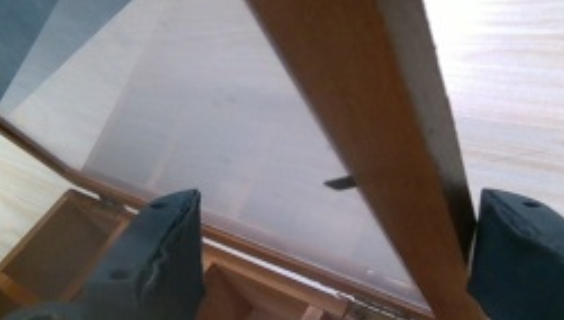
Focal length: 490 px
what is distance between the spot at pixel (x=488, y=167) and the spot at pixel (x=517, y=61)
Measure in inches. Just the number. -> 3.6
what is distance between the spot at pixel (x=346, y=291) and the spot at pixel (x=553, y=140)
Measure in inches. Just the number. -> 6.3
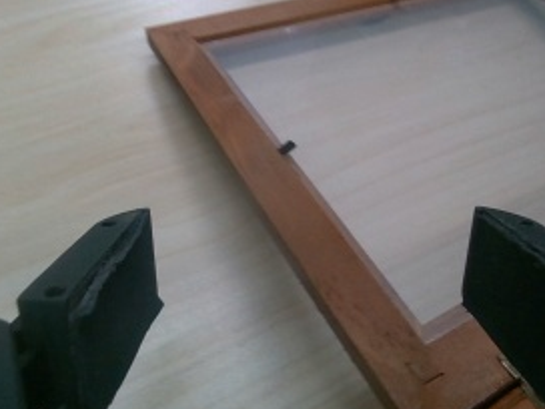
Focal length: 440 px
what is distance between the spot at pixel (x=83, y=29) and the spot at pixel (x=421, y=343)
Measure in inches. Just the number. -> 8.2
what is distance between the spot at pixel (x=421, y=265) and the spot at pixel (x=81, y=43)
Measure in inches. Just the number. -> 7.5
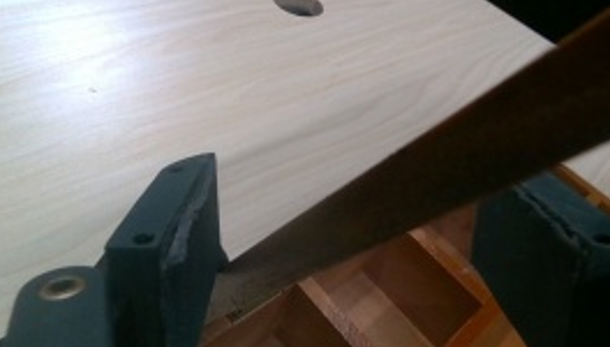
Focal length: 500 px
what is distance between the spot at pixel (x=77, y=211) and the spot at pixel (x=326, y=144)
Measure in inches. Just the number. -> 6.5
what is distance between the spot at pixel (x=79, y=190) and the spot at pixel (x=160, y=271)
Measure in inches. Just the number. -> 8.8
